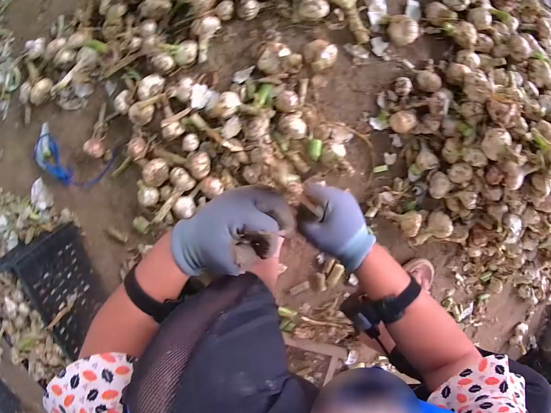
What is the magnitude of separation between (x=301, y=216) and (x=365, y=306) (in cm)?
14.8

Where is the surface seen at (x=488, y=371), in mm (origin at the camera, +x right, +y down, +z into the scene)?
(222, 174, 189)

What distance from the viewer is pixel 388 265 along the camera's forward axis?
330 millimetres

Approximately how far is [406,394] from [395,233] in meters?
0.41

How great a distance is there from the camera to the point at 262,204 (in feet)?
0.92

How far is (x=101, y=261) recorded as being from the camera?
0.58m

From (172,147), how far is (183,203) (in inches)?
4.48

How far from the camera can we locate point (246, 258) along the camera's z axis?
0.897 feet

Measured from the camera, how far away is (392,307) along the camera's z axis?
1.017ft

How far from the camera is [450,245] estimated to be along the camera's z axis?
57.2cm

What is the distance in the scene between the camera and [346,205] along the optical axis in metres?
0.33

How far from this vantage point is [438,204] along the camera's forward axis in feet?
1.77

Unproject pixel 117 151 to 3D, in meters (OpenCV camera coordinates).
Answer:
(-0.332, -0.119, 0.506)

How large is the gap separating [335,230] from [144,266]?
22.8cm

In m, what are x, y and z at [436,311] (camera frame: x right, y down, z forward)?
(0.198, 0.129, 0.285)

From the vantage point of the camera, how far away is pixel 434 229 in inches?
20.26
